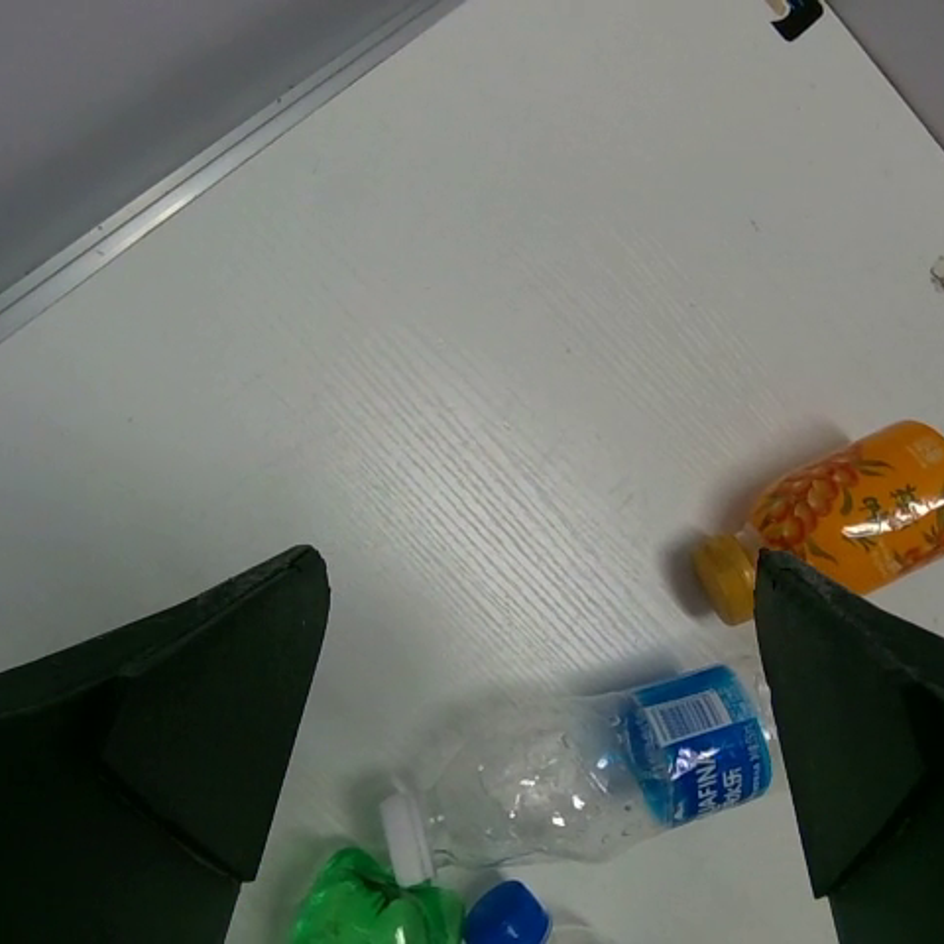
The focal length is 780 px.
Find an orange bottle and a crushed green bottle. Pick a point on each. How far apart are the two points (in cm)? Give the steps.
Orange bottle: pixel (887, 502), depth ~ 31.7 cm
Crushed green bottle: pixel (354, 905), depth ~ 26.6 cm
Gap across the image ~ 24.9 cm
Depth gap = 31.7 - 26.6 = 5.1 cm
Distance = sqrt(gap across the image**2 + depth gap**2) = sqrt(24.9**2 + 5.1**2) = 25.4 cm
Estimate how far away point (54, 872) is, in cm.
7.2
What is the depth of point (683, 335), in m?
0.371
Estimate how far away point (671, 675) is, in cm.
35.2
